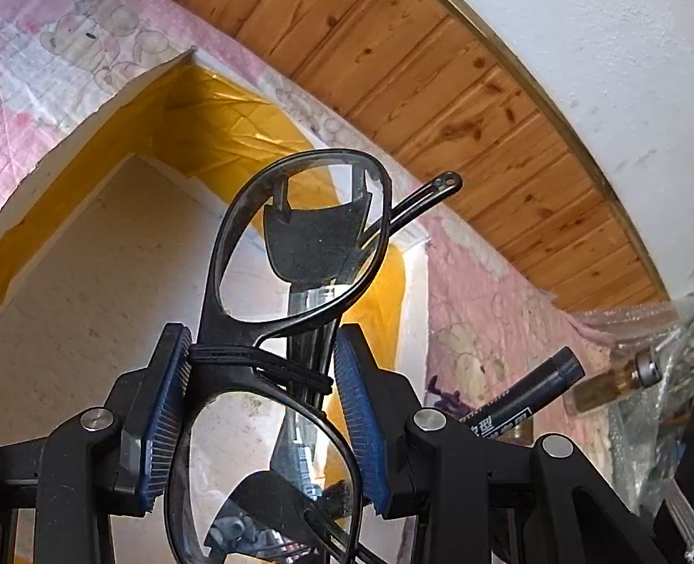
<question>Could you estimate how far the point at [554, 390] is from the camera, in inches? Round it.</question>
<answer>5 in</answer>
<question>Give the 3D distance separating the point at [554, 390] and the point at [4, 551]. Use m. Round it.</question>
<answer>0.16 m</answer>
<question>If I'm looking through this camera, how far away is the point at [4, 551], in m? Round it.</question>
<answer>0.05 m</answer>
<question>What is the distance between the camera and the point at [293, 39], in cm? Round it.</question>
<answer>48 cm</answer>
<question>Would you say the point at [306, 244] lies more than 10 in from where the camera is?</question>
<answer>no</answer>
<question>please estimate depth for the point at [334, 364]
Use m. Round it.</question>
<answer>0.12 m</answer>
